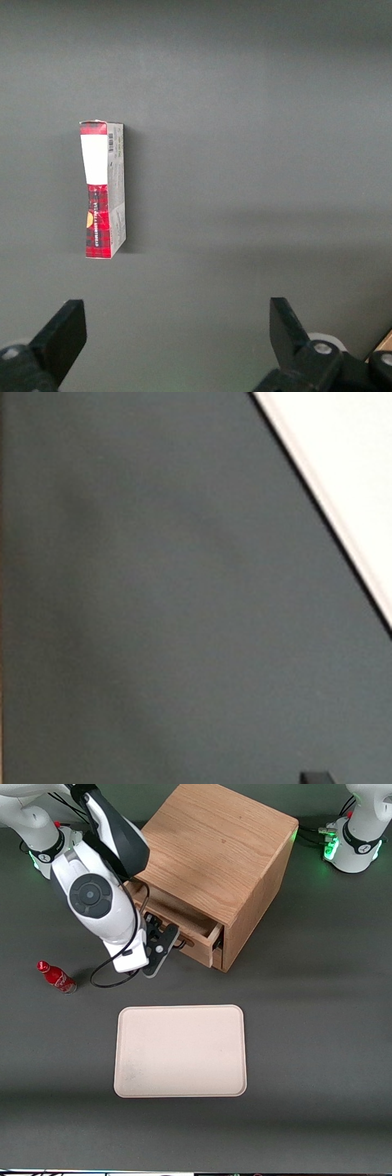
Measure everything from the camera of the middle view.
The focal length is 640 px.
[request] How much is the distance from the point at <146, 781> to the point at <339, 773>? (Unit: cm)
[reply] 12.2 centimeters
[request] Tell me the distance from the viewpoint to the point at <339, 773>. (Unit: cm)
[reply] 40.4 centimeters
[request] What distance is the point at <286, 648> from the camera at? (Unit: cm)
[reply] 39.1 centimeters
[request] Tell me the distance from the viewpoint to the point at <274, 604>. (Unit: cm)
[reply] 38.6 centimeters
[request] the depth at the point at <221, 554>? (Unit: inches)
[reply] 15.1 inches
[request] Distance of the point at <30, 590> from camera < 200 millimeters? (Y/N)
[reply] N
